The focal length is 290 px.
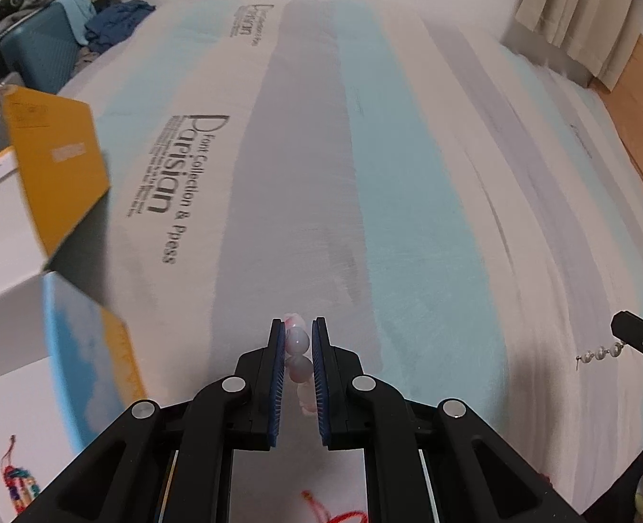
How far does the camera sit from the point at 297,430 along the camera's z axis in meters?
0.206

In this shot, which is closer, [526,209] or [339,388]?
[339,388]

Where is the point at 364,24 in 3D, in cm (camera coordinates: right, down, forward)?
(13.5, -65.6, 61.4)

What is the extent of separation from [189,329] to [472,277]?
29.2cm

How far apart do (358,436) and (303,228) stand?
24.9 cm

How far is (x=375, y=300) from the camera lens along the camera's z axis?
0.880ft

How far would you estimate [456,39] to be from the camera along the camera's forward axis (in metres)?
0.662

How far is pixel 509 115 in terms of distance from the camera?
0.515 m

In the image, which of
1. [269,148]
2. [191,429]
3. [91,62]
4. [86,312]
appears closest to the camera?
[191,429]

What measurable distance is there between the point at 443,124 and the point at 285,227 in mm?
355

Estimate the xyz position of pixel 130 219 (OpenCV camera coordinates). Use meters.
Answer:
(-0.214, -0.048, 0.277)

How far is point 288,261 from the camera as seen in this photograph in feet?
0.907

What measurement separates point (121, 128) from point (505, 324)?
60.4cm

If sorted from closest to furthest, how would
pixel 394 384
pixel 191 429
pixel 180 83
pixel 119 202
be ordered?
pixel 191 429 < pixel 394 384 < pixel 119 202 < pixel 180 83

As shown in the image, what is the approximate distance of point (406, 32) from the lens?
627 mm

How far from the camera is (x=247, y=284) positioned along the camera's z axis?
0.260 meters

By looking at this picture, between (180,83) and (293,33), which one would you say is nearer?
(180,83)

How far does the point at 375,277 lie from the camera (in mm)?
280

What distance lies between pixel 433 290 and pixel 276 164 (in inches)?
9.07

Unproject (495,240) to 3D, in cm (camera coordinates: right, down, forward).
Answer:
(22.3, -2.6, 32.5)

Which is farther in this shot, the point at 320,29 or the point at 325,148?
the point at 320,29

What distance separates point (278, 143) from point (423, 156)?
20.4cm

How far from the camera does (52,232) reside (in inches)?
5.10
